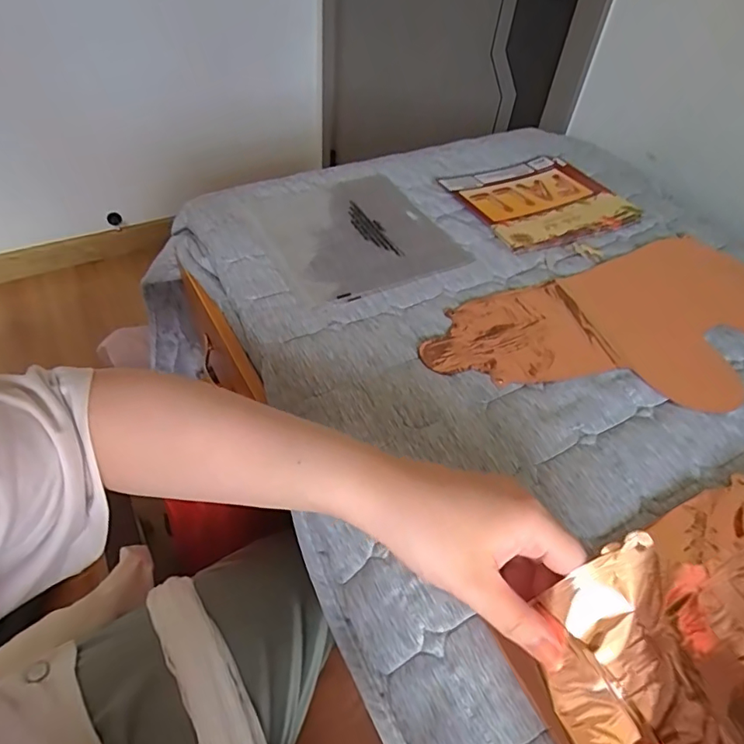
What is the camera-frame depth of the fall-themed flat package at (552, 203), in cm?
64.5
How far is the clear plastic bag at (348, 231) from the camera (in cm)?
56.6
